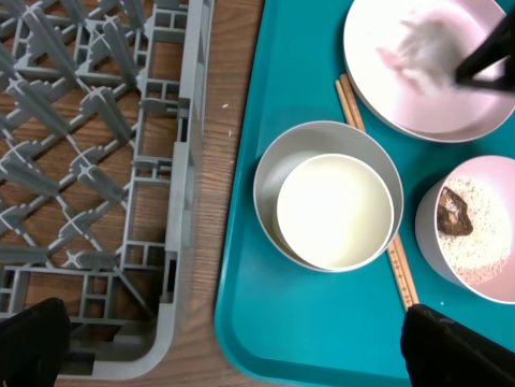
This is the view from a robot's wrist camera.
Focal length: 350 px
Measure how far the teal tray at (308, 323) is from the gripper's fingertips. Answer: 22.4 cm
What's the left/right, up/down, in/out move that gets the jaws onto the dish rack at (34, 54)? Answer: 17.8 cm to the left, then 4.9 cm up, then 25.5 cm forward
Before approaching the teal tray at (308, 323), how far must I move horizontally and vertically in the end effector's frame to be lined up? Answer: 6.1 cm to the right, then 15.6 cm down
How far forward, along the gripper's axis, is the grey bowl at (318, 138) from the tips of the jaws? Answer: 20.8 cm
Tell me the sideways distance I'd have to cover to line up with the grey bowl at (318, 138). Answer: 6.6 cm to the right
